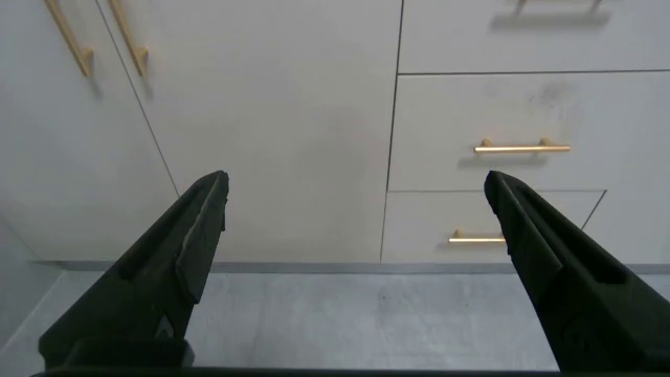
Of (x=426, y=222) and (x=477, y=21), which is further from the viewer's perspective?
(x=426, y=222)

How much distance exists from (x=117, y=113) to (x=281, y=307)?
20.72 inches

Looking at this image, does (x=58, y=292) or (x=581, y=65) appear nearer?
(x=581, y=65)

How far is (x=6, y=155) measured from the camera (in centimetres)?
60.6

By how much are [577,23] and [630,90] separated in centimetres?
15.2

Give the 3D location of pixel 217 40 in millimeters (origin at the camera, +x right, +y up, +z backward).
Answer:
(-158, 195, -455)

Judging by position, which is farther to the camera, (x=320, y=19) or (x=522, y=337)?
(x=522, y=337)

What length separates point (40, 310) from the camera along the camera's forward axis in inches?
31.80

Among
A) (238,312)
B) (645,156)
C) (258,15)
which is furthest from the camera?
(238,312)

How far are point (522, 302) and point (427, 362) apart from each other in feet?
0.882

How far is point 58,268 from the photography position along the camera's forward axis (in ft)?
2.851

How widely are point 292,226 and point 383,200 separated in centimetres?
19.2

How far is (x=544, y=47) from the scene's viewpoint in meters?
0.459

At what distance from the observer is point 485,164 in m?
0.584

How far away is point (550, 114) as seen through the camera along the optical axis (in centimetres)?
52.5

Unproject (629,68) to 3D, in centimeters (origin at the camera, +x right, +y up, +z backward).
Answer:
(41.2, 16.6, -48.0)

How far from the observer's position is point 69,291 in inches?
33.15

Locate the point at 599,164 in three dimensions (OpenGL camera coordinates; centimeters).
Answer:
(45.3, 3.8, -58.8)

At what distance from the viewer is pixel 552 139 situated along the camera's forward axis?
55.5cm

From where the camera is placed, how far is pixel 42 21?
44.4cm

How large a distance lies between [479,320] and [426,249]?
205mm

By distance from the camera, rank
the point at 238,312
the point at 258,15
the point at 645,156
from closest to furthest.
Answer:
the point at 258,15 < the point at 645,156 < the point at 238,312

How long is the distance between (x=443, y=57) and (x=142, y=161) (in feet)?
1.728
